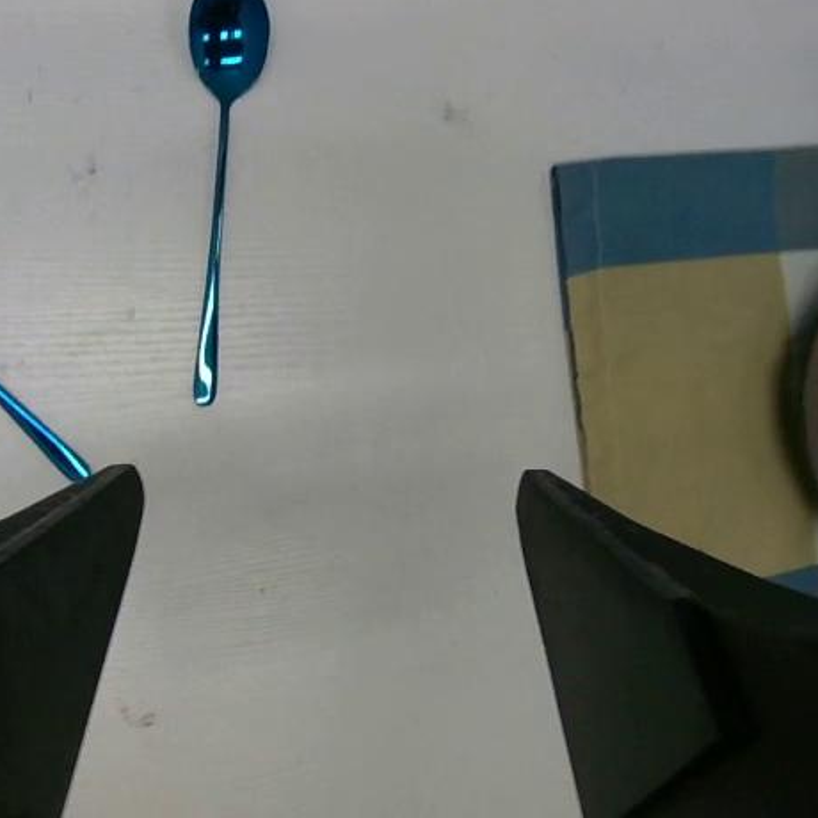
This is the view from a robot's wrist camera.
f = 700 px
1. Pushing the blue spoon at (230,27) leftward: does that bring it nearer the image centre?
No
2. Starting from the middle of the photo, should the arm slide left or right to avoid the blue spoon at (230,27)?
Right
